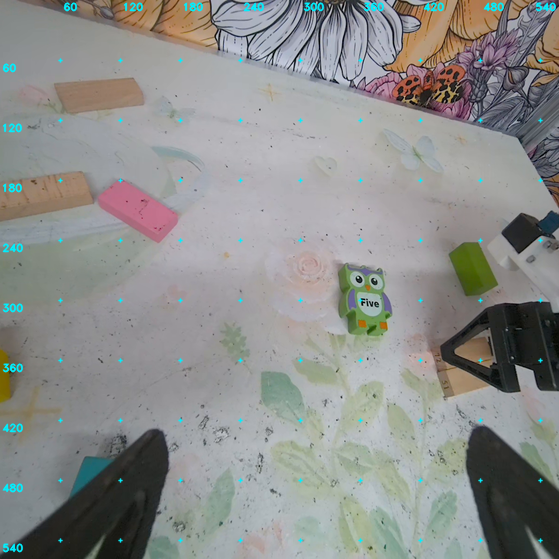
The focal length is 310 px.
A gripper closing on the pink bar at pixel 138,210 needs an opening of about 3.1 centimetres.
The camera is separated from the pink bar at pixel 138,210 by 28.5 centimetres.
